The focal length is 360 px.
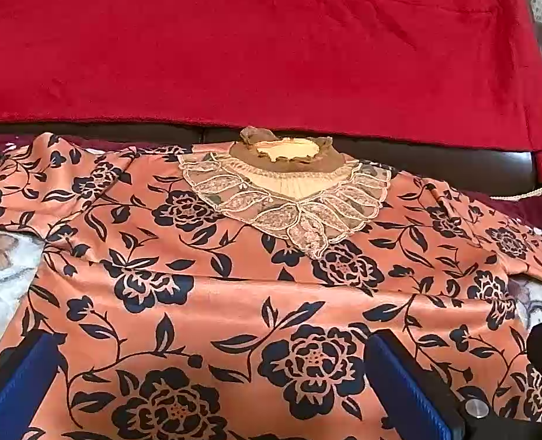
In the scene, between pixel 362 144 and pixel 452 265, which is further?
pixel 362 144

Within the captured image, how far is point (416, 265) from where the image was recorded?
0.327 meters

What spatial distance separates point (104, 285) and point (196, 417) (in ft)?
0.425

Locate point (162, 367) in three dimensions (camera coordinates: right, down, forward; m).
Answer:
(-0.072, 0.102, 0.223)

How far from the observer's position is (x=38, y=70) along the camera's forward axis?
0.514 meters

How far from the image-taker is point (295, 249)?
0.313 metres

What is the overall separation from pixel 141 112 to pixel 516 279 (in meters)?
0.588

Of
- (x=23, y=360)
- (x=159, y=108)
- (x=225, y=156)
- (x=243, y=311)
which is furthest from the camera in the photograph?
(x=159, y=108)

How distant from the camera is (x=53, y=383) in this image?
19.7 cm

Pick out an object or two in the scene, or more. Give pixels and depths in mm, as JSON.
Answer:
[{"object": "red cloth", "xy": [246, 7], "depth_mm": 527}]

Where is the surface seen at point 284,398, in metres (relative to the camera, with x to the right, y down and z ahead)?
(0.012, 0.114, 0.211)

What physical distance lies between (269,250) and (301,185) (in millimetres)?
110

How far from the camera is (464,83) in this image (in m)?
0.549

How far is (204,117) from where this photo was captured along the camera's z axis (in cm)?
54.6

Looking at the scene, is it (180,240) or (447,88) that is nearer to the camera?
(180,240)

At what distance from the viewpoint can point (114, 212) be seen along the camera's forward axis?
1.099ft

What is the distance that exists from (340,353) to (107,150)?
1.291 ft

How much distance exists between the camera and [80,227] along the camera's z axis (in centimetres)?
30.1
